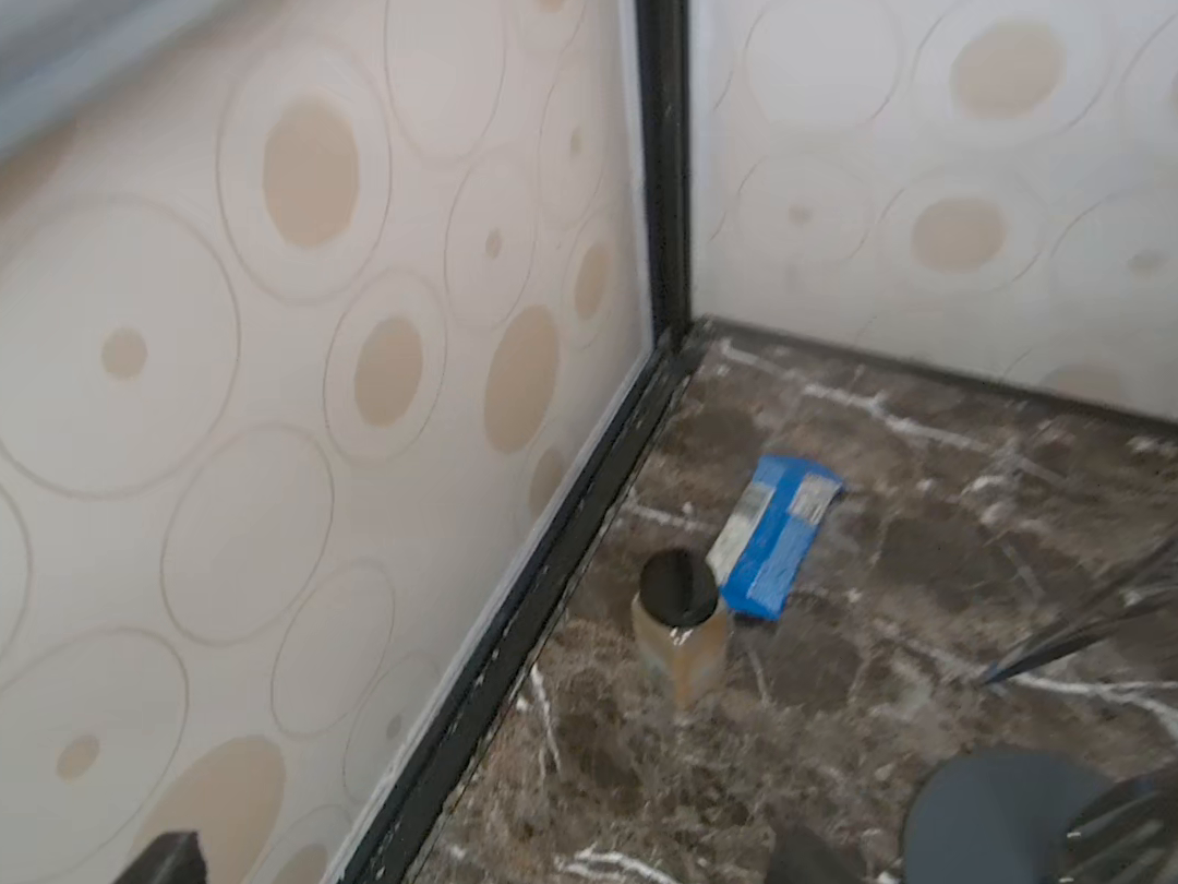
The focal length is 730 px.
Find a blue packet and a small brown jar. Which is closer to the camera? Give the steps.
Blue packet: pixel (770, 537), depth ≈ 51.0 cm
Small brown jar: pixel (680, 628), depth ≈ 40.0 cm
Comparison: 40.0 < 51.0
Closer to the camera: small brown jar
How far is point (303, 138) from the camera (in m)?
0.31
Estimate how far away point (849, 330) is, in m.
0.63
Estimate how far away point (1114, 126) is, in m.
0.45
